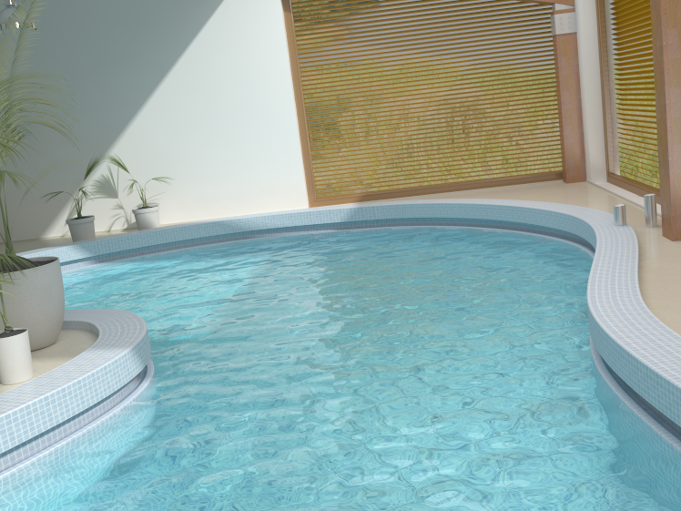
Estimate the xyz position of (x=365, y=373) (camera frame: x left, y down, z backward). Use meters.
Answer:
(-0.17, 0.81, -5.52)

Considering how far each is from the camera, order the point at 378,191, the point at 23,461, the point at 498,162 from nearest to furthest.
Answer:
the point at 23,461 → the point at 378,191 → the point at 498,162

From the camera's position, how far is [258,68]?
491 inches

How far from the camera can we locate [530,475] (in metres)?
3.79

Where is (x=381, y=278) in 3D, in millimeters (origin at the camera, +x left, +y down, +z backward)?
(-433, 237, -8416)

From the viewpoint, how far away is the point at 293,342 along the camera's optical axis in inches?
256

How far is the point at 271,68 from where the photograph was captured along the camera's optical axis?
12442 mm

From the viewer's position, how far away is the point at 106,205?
42.9 feet

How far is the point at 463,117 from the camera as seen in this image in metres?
19.6

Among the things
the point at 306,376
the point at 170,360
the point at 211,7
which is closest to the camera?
the point at 306,376

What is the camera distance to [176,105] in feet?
41.6

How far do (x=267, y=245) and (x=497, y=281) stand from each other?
15.0 ft

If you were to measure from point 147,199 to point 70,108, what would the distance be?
6.05ft

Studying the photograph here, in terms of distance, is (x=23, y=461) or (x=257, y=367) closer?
(x=23, y=461)

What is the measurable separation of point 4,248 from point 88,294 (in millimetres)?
3970

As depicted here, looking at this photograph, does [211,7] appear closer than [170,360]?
No

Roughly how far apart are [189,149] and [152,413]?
8.06 meters

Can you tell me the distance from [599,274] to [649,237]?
1.80 m

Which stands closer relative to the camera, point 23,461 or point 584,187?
point 23,461

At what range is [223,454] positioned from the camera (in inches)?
177

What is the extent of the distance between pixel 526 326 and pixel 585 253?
2.57 m

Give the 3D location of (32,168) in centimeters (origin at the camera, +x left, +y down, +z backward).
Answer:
(492, -138, -1307)

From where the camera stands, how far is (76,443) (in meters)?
4.96
